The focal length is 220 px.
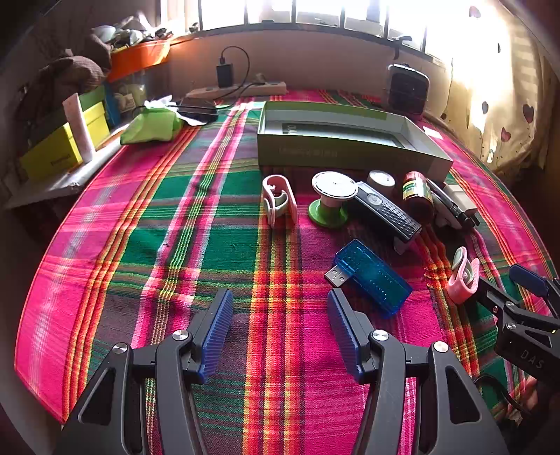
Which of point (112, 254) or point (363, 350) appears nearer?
point (363, 350)

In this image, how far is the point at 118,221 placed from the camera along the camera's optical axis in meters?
0.17

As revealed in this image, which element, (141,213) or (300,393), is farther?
(141,213)

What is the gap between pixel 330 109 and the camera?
0.945 ft

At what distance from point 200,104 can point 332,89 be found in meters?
0.41

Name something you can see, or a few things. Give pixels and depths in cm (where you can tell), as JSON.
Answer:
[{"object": "open green box", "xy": [350, 147], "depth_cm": 19.4}, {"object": "plugged charger", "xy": [224, 76], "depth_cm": 42.1}, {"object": "red-capped bottle", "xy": [417, 191], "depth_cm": 15.2}, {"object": "phone", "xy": [198, 107]}, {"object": "pink clip", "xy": [278, 200], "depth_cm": 16.6}, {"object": "black remote", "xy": [389, 212], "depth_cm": 14.5}]

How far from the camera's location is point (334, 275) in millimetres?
126

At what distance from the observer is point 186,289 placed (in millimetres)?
129

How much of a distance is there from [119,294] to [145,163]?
0.642 feet

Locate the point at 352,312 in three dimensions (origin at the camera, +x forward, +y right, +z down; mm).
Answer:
(91, 34, 34)

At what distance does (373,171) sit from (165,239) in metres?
0.20

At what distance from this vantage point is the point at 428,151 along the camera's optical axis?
0.24m

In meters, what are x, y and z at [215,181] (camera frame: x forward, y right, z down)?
(0.202, -0.064, -0.056)

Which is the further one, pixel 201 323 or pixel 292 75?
pixel 292 75

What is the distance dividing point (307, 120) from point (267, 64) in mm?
381

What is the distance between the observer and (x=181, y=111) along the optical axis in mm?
289

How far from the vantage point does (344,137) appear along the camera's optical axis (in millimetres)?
273

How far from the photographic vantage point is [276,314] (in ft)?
0.39
